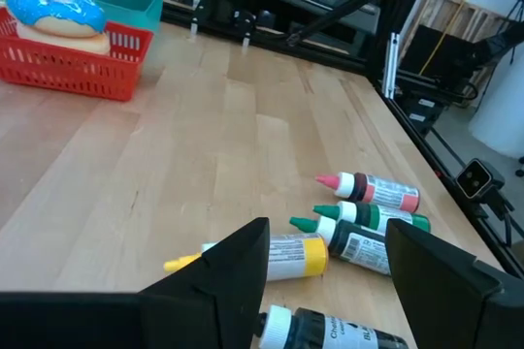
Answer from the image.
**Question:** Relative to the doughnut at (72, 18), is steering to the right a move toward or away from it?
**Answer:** Away from

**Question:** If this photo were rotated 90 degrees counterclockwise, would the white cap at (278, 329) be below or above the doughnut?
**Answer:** Above

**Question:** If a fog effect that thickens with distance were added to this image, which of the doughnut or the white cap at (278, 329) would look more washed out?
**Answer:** The doughnut

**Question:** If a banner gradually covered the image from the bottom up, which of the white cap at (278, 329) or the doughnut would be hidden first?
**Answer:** The white cap

